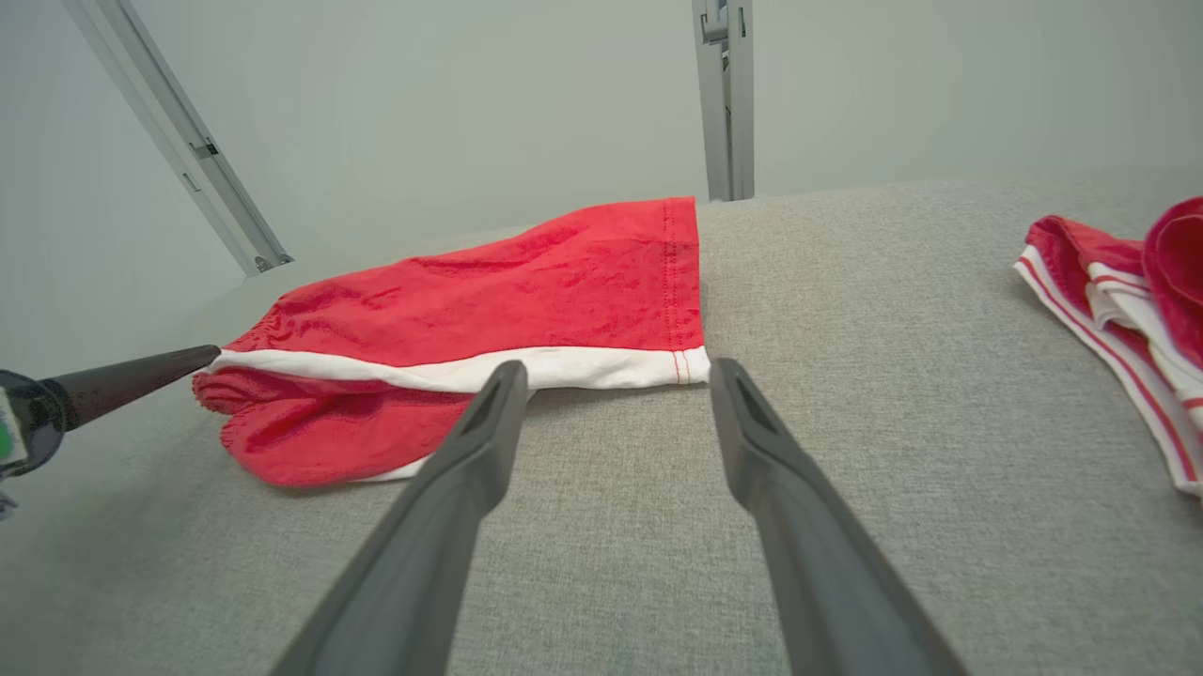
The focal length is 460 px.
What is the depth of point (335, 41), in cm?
75.3
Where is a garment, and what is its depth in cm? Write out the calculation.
Location: (498, 290)
Endpoints: (228, 416), (700, 287)
Span in pixels = √((700 - 228)² + (416 - 287)²) = 489 px
Actual span ≈ 27.9 cm
Depth = focal length × actual span / span in pixels = 460 × 27.9 / 489 = 26.2 cm
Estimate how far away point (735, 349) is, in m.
0.251
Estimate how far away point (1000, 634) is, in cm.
13.7
